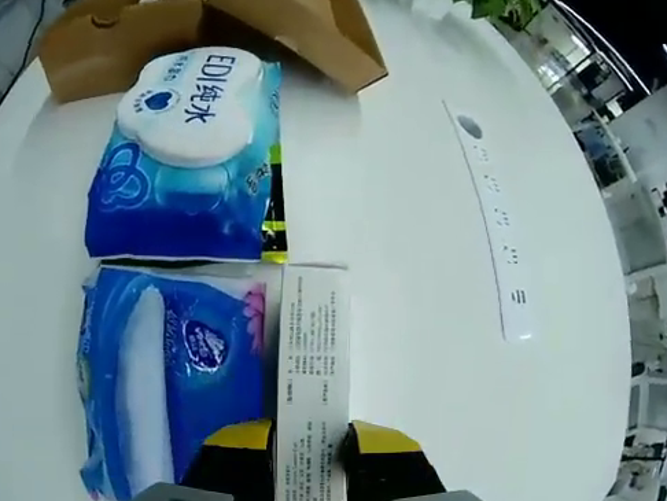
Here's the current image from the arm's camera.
relative depth the spot at pixel (225, 236) wrt the narrow white printed carton at (312, 387): 2.4 centimetres
distance from camera to the spot at pixel (437, 361): 19.2 centimetres
viewer distance to the white power strip at (497, 243): 25.8 centimetres
measured depth of the spot at pixel (172, 324): 9.4 centimetres
the spot at pixel (181, 358) depth estimate: 9.0 centimetres
the spot at pixel (297, 81) z-depth: 24.2 centimetres
viewer distance to the spot at pixel (533, 405): 21.6 centimetres
Euclidean distance the white power strip at (497, 243) to the narrow white printed carton at (312, 387): 23.8 centimetres
